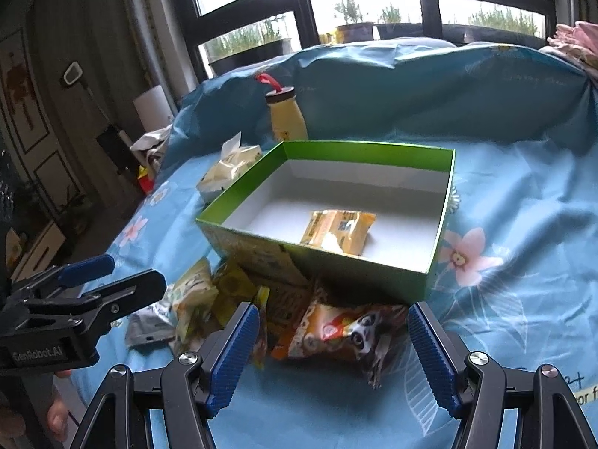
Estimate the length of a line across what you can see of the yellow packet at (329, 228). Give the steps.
Physical span ≈ 6.8 cm
Edges: (308, 225), (366, 235)
Span in the image = √((366 − 308)² + (235 − 225)²) = 59 px
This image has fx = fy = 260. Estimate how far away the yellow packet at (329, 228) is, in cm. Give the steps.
Depth = focal length × physical span / span in the image = 260 × 6.8 / 59 = 30.0 cm
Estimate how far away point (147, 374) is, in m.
0.064
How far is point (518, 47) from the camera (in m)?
0.364
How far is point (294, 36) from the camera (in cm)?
103.0
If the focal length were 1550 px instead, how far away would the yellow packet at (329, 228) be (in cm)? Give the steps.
Depth = focal length × physical span / span in the image = 1550 × 6.8 / 59 = 178.6 cm
